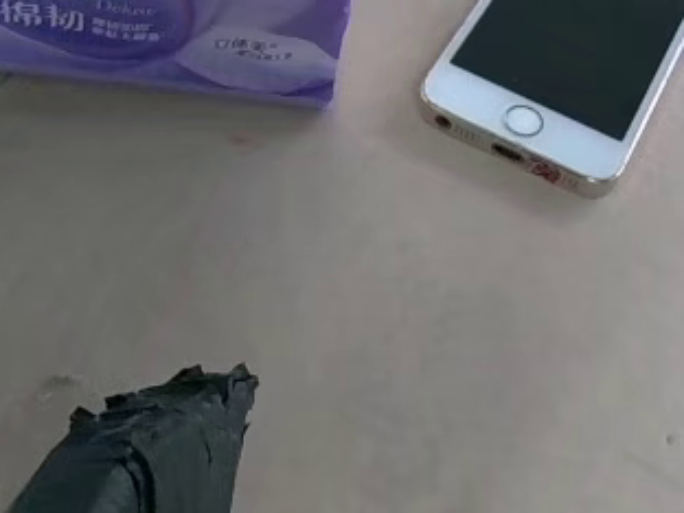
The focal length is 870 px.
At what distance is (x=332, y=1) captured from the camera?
195 mm

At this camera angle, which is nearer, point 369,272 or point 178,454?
point 178,454

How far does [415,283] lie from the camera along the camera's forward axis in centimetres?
19.7

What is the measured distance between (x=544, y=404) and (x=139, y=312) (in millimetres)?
89

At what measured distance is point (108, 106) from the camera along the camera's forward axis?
220 millimetres

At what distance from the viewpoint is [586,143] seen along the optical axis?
217 millimetres

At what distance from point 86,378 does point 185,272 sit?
3.1cm

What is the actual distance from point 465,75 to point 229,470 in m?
0.15

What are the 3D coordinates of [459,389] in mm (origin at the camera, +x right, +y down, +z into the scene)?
(25, 28, 182)

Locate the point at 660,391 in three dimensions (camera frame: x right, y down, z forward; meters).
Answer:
(0.070, 0.029, 0.182)

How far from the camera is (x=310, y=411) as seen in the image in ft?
0.59

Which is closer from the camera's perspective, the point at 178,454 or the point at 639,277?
the point at 178,454

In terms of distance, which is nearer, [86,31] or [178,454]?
[178,454]

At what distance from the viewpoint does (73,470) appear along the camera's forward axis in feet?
0.23

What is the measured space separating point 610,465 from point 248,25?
125mm

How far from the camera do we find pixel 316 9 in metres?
0.20

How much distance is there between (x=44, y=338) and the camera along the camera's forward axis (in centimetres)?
18.7

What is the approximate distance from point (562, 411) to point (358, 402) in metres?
0.04

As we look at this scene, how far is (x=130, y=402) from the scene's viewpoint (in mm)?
89

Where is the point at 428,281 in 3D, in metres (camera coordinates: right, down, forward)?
(0.020, 0.006, 0.197)

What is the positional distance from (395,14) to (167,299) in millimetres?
104
